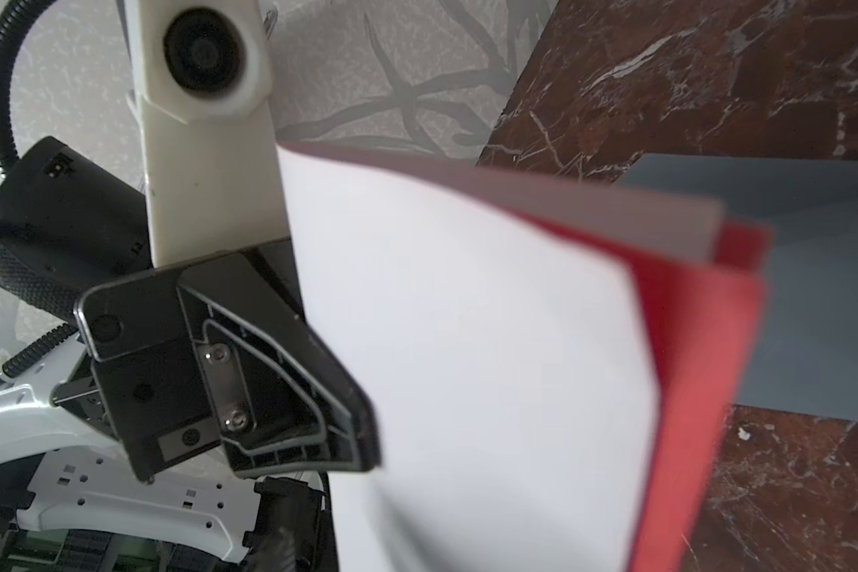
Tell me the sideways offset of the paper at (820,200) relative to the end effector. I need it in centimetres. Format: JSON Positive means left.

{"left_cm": -22.8}

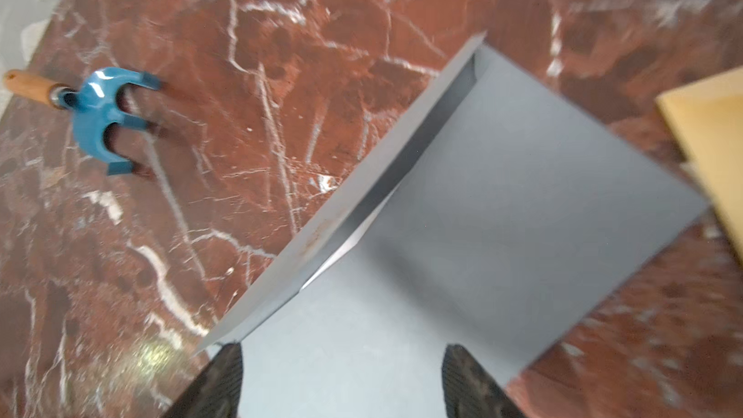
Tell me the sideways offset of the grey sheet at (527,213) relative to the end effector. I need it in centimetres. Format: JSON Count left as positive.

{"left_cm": -8.0}

